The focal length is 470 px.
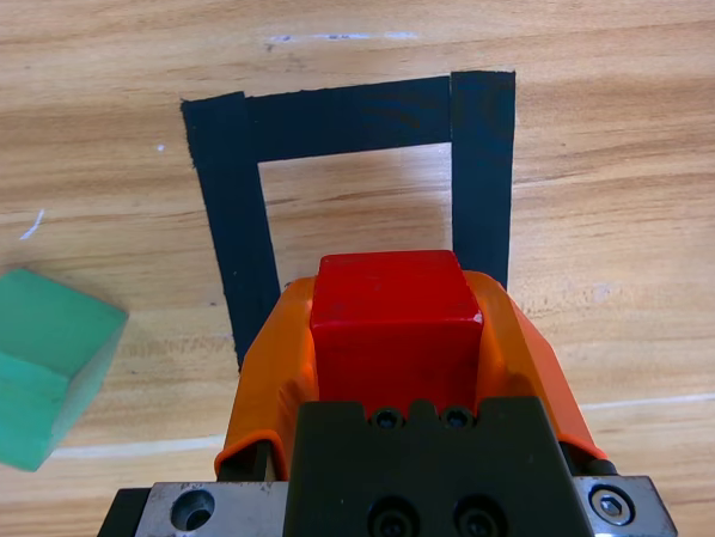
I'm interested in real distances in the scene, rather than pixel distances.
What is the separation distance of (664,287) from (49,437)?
0.213 metres

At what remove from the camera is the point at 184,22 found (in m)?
0.135

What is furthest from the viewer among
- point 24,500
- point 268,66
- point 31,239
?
point 24,500

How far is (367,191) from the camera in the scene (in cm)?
15.5

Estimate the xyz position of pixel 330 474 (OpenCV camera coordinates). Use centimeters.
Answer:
(-0.4, 3.0, 6.9)

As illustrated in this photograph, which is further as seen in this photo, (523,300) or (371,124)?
(523,300)

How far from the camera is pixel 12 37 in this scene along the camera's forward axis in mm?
136

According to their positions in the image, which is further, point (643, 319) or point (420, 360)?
point (643, 319)

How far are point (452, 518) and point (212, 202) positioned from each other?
125mm

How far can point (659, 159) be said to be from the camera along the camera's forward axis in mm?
152

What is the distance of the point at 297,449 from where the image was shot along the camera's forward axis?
73 mm

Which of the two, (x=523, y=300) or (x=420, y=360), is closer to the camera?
(x=420, y=360)

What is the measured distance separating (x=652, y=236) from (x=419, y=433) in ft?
0.440

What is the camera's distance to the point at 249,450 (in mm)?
87

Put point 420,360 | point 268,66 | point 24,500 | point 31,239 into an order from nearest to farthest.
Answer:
point 420,360 < point 268,66 < point 31,239 < point 24,500

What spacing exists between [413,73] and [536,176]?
2.07 inches

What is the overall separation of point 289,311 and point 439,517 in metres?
0.065

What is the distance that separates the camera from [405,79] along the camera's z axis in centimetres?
14.2

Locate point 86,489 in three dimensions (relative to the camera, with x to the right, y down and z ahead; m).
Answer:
(-0.118, 0.097, 0.205)

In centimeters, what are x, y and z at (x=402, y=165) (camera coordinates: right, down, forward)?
(1.5, -3.3, 15.2)

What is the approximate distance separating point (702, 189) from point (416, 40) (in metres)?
0.109

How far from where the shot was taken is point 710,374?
0.187 meters

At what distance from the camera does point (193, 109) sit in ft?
0.474
